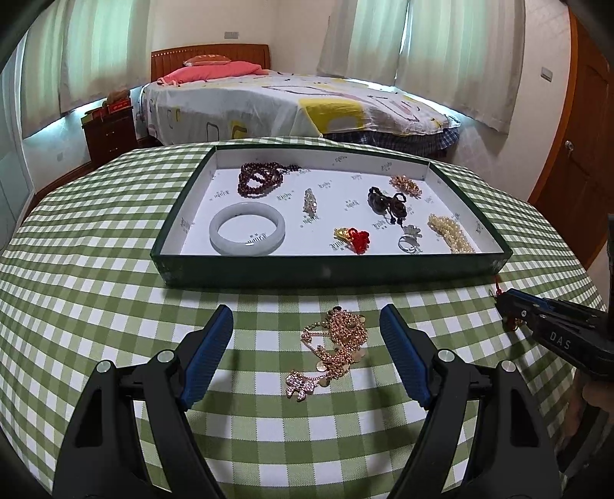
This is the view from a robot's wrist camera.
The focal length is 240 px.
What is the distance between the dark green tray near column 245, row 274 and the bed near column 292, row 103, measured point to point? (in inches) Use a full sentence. The actual distance between the dark green tray near column 245, row 274 and the bed near column 292, row 103 is close to 17.3 in.
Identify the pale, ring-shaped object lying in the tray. It is a white bangle.
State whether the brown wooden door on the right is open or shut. Shut
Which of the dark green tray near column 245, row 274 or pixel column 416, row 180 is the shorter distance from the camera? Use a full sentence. Of the dark green tray near column 245, row 274 and pixel column 416, row 180, the lower depth value goes to the dark green tray near column 245, row 274.
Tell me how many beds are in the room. There is one bed.
